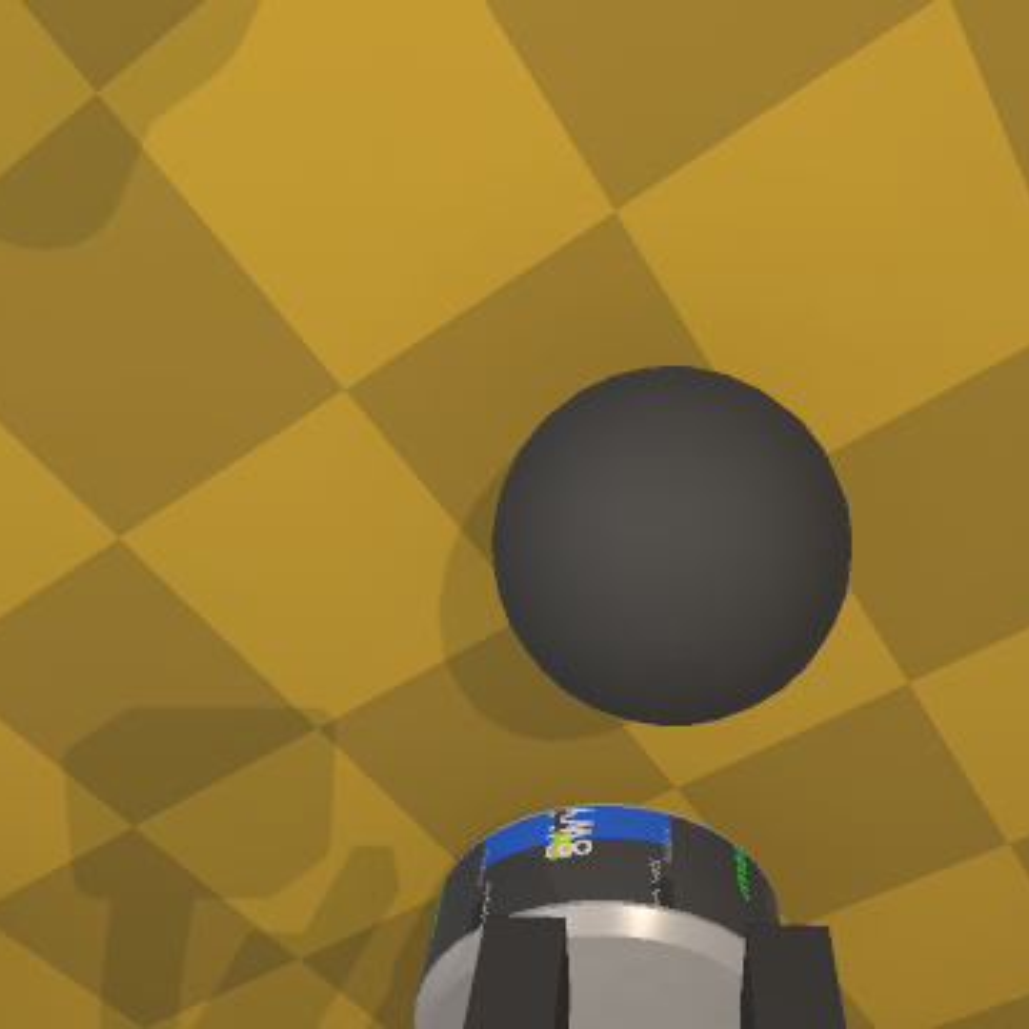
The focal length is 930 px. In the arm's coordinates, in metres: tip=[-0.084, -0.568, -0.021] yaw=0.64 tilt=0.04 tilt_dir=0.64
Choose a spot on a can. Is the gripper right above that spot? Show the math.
Can: pixel (621, 910)
Going straight down, the gripper lands at: (648, 693)
Gap right in the picture ~ -0.005 m
Gap up in the picture ~ -0.076 m
Picture right, in the arm's axes = (cos(yaw), sin(yaw)) = (cos(0.64), sin(0.64)) = (0.802, 0.597)
Picture up, in the arm's axes = (-sin(yaw), cos(yaw)) = (-0.597, 0.802)
Move = gap right * picture right + gap up * picture up = -0.005 * (0.802, 0.597) + (-0.076) * (-0.597, 0.802) = (0.041, -0.064) m
Target = tip + move = (-0.084, -0.568) + (0.041, -0.064) = (-0.043, -0.632) m
Distance to move = sqrt(0.041**2 + (-0.064)**2) = 0.076 m
Lined up (within 0.02 m)? 0.076 >= 0.02, so no
